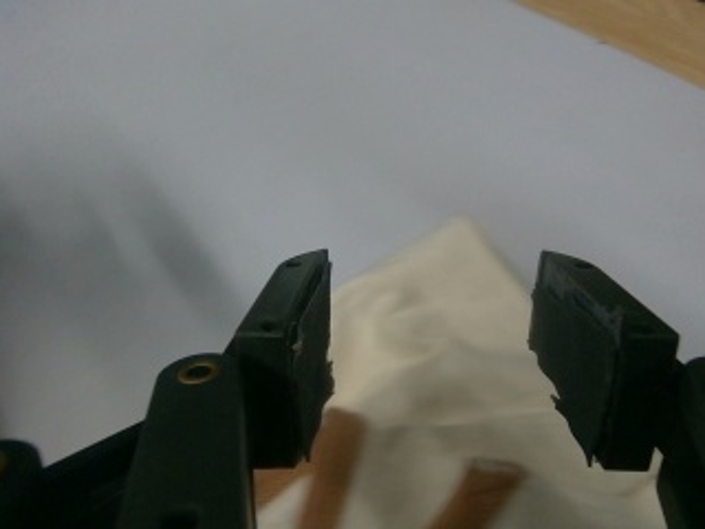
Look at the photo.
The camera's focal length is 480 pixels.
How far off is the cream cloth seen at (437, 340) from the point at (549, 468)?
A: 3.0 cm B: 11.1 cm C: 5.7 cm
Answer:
C
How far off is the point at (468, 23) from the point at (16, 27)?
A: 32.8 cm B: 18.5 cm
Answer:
A
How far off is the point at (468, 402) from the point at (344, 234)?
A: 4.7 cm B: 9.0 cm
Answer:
B
